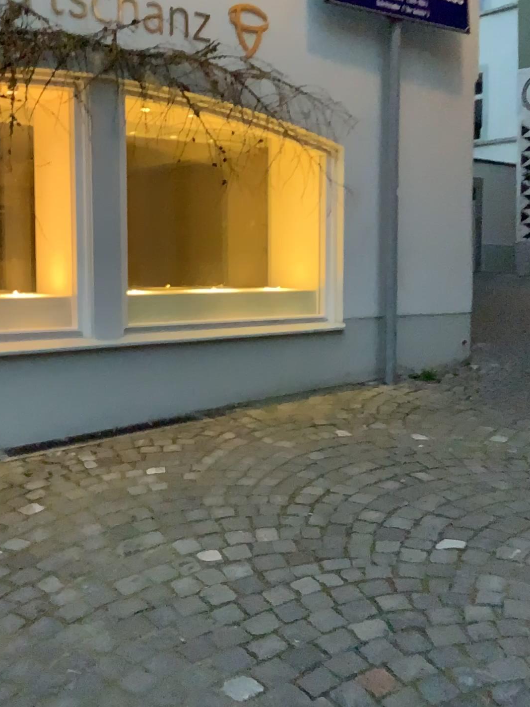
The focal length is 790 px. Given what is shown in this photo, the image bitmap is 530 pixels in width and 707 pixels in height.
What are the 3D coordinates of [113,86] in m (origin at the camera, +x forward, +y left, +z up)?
(3.99, 0.78, 1.38)

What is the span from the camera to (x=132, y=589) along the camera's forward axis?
8.24ft

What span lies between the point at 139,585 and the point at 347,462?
1320 millimetres

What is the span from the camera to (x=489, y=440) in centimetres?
389

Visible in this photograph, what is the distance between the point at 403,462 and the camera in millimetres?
3578

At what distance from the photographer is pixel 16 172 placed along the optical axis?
12.3 feet

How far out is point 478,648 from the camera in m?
2.17

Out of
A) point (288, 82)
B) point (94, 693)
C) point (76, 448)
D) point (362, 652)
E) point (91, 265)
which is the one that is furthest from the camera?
point (288, 82)

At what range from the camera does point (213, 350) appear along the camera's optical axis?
14.9 feet

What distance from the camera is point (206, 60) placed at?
4248 mm

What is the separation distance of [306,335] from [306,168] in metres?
1.03

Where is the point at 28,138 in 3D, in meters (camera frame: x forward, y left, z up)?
(3.87, 1.19, 1.07)

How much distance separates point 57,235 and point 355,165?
1.94 meters

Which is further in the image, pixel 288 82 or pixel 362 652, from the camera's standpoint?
pixel 288 82

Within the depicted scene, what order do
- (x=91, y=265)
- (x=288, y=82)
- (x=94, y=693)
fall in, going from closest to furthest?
(x=94, y=693) → (x=91, y=265) → (x=288, y=82)

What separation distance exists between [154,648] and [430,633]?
0.76 meters

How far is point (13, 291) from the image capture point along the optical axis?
3985 mm

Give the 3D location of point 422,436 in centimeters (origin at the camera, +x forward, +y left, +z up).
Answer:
(394, -77, -41)

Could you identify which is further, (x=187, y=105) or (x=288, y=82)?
(x=288, y=82)

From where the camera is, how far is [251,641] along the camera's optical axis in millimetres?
2243

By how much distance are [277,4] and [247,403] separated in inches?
92.8

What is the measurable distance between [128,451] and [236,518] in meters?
0.88
